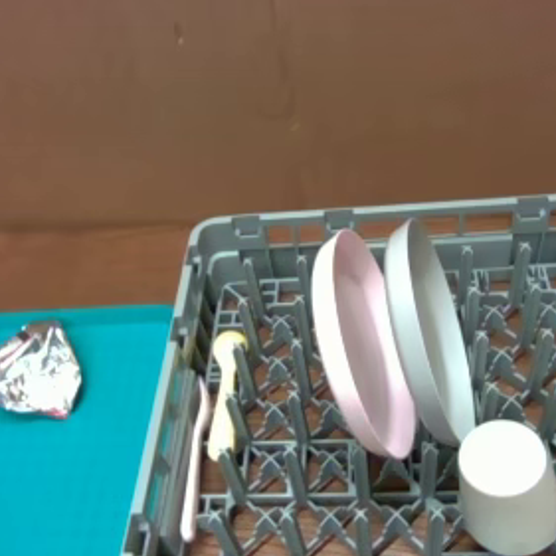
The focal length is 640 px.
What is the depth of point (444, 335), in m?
0.56
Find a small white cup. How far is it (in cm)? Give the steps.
Position in the image: (509, 489)
Edges: (459, 502), (554, 476)
Size in the image = sqrt((554 - 459)^2 + (502 - 476)^2) = 98 px
Actual size ≈ 6.6 cm
Distance from the camera = focal length * actual size / size in the image = 640 * 6.6 / 98 = 43.1 cm
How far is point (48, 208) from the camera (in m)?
0.83
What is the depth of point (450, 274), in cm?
66.8
